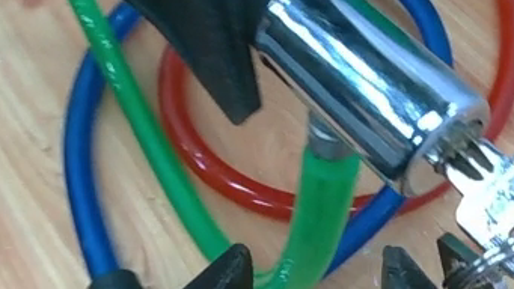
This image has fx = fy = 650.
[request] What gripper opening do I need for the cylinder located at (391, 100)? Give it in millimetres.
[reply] 21 mm.
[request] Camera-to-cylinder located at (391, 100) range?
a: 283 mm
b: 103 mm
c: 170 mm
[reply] b
